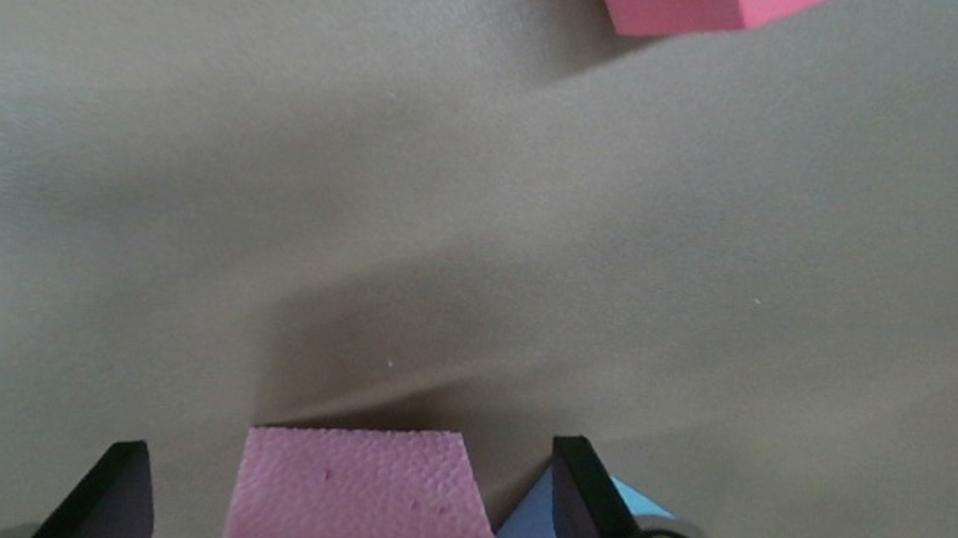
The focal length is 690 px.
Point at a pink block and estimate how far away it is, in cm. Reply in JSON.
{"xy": [351, 526], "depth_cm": 15.5}
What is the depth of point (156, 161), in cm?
17.4
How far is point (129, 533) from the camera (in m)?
0.138
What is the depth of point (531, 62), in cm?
17.5
